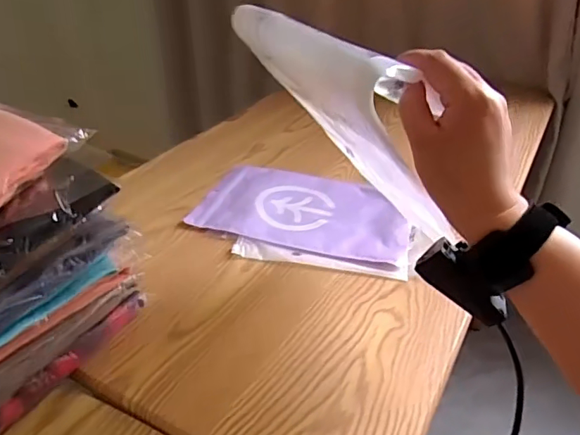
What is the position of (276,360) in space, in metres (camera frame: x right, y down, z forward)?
(-0.014, 0.150, 0.520)

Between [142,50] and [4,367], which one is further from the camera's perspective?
[142,50]

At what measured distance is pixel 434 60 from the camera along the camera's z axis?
0.318 meters

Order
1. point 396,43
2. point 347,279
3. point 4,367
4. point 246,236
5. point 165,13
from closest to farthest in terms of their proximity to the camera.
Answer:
point 4,367
point 347,279
point 246,236
point 396,43
point 165,13

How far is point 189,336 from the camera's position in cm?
54.7

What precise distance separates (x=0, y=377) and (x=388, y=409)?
350mm

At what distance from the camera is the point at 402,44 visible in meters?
1.308

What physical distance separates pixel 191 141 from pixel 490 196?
736 millimetres

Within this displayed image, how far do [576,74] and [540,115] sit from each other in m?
0.186

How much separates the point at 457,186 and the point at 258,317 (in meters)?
0.314

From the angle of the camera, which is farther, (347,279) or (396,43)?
(396,43)

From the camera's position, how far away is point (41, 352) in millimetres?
466

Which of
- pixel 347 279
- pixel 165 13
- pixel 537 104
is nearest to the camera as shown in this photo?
pixel 347 279

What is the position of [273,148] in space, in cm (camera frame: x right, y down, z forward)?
(-3.1, -13.2, 94.4)

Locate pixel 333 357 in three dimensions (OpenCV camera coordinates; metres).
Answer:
(0.046, 0.149, 0.526)

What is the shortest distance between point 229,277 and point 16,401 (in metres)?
0.259

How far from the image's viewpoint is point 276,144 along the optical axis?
3.139 ft

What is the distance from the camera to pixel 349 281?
2.046ft

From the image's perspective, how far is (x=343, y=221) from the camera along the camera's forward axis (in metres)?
0.736

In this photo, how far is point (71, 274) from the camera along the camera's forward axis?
45.9 centimetres

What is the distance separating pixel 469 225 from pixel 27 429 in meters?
0.431

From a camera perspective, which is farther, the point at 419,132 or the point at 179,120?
the point at 179,120

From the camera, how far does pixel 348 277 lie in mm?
630
